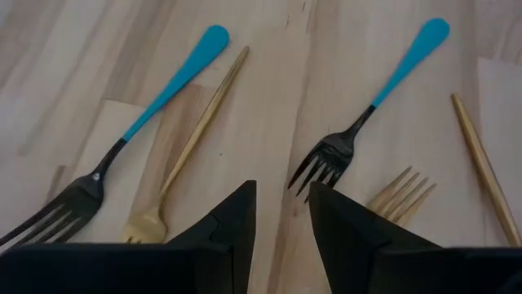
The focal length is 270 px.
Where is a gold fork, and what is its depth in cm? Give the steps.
Pixel: (394, 205)
Edge pixels: (388, 185), (418, 208)
Span in the image = sqrt((418 - 388)^2 + (208 - 185)^2) = 38 px
Physical span ≈ 2.5 cm
Depth = focal length * physical span / span in the image = 270 * 2.5 / 38 = 17.8 cm
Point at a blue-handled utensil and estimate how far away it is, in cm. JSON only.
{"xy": [330, 153], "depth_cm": 18.4}
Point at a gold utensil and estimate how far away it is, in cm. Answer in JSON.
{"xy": [145, 227], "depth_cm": 16.2}
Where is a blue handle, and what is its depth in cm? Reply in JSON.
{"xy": [434, 33], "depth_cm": 22.1}
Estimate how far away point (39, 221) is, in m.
0.157
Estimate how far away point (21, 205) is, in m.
0.161
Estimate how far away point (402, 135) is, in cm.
19.3
